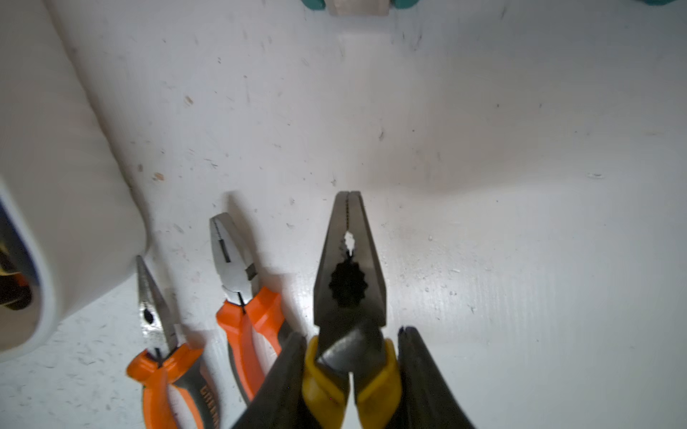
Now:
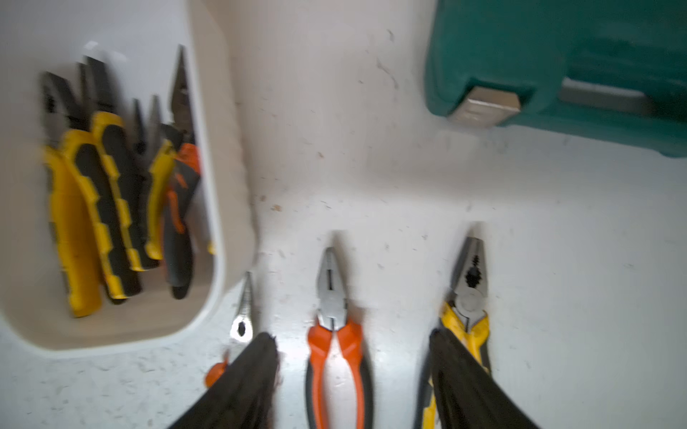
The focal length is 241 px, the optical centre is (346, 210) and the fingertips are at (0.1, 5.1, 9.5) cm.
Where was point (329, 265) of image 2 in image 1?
[219, 235]
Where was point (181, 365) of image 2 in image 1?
[117, 354]
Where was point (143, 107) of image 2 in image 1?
out of view
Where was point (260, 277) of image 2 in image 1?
[163, 257]
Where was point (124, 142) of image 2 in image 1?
out of view
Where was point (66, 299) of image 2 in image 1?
out of view
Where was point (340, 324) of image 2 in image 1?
[248, 297]
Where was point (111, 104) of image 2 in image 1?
out of view
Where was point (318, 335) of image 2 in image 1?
[228, 313]
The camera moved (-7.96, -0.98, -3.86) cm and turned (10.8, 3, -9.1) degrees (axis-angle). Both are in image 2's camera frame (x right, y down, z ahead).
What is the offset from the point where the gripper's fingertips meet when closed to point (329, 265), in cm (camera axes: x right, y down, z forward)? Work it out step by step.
In image 1: (219, 235)
Lens distortion: small
With the camera's turn undone = (219, 235) rotated by (-10.8, -3, 9.1) degrees = (192, 261)
Disparity in x = 192 - 329 = -137 px
Pixels from centre = 192 - 346 = -154 px
Depth = (focal length × move right - pixels from centre × move ahead) / disparity = (241 × (-7.96) - (-154) × (-3.86)) / (-137) = (-1918.36 - 594.44) / (-137) = -2512.8 / (-137) = 18.3 cm
Right of the camera ≈ -1.3 cm
Down from the camera ≈ 3.9 cm
Offset = (right, down, depth) - fingertips = (-1.3, 3.9, 18.3) - (0.1, 5.1, 9.5) = (-1.4, -1.2, 8.8) cm
Between the fingers? no
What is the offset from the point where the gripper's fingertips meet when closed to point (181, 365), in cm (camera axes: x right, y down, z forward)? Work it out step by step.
In image 1: (117, 354)
Lens distortion: small
With the camera's turn undone = (117, 354) rotated by (-10.8, -3, 9.1) degrees = (29, 386)
Disparity in x = 29 - 181 = -152 px
Pixels from centre = 29 - 346 = -317 px
Depth = (focal length × move right - pixels from centre × move ahead) / disparity = (241 × (-7.96) - (-317) × (-3.86)) / (-152) = (-1918.36 - 1223.62) / (-152) = -3141.98 / (-152) = 20.7 cm
Right of the camera ≈ -14.2 cm
Down from the camera ≈ 12.5 cm
Offset = (right, down, depth) - fingertips = (-14.2, 12.5, 20.7) - (0.1, 5.1, 9.5) = (-14.3, 7.4, 11.2) cm
Between the fingers? no
